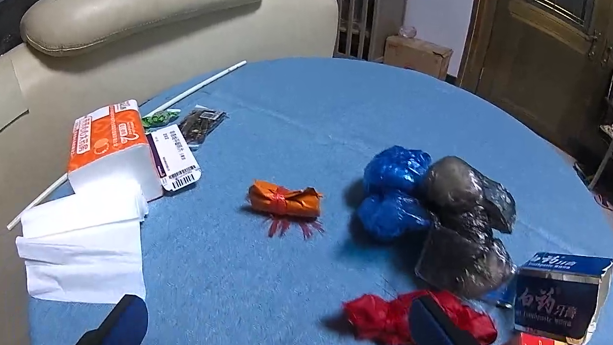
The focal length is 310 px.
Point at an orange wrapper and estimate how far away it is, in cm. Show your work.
Pixel: (267, 197)
Edge pixels: (247, 195), (319, 205)
Size in the image = √((319 − 247)² + (205 − 195)²) = 73 px
Real size ≈ 6.7 cm
Depth = focal length × real size ÷ size in the image = 310 × 6.7 ÷ 73 = 28.5 cm
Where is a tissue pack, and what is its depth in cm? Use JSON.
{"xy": [110, 147], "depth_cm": 25.8}
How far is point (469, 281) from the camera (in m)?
0.192
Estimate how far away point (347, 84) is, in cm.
54.5
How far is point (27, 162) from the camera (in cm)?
38.2
